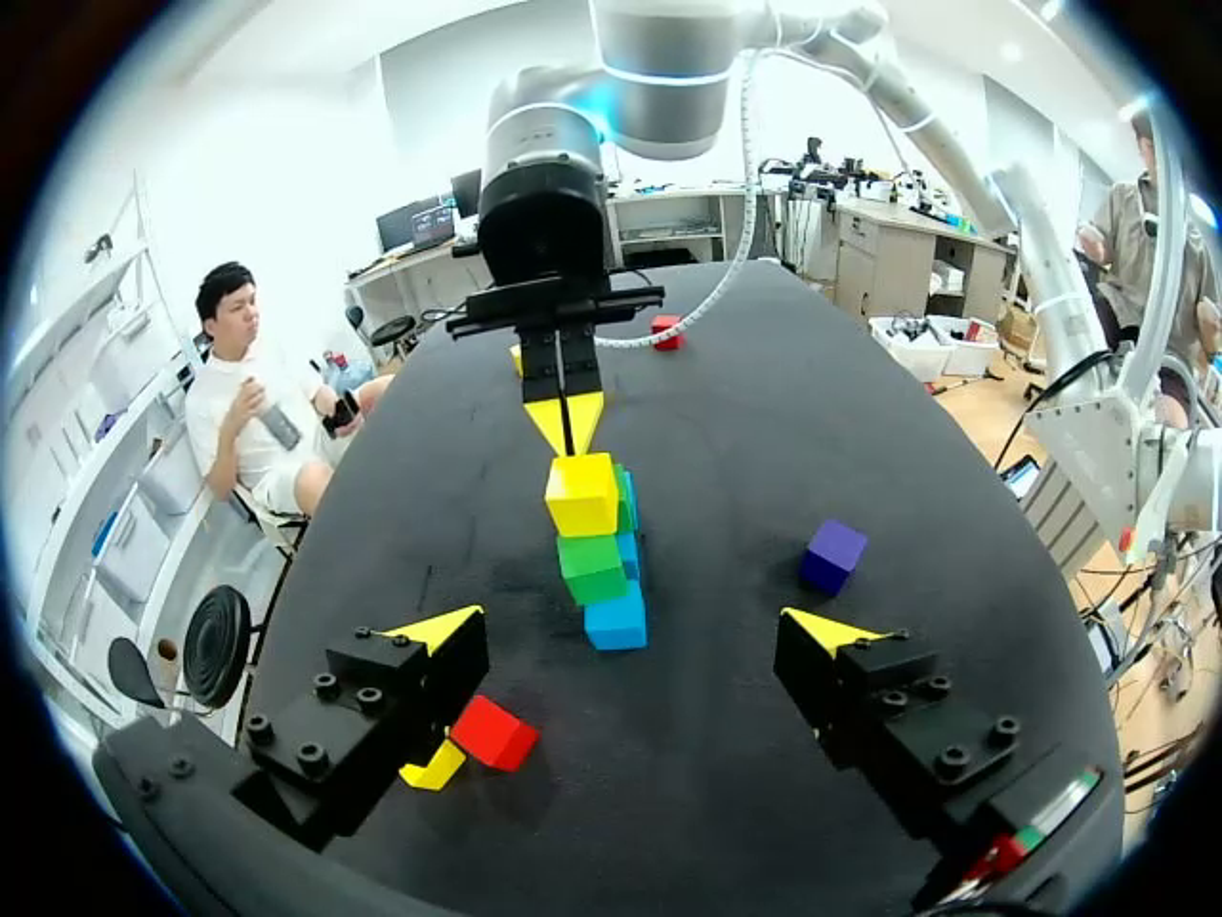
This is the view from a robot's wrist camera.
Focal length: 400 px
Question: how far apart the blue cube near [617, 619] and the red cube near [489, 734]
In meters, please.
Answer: 0.093

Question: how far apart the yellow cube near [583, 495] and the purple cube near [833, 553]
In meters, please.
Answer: 0.148

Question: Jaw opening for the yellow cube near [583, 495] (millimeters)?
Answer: 34

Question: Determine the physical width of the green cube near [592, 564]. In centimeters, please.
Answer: 3.0

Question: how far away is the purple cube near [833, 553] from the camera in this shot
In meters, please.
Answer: 0.212

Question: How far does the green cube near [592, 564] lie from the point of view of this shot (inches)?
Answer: 7.7

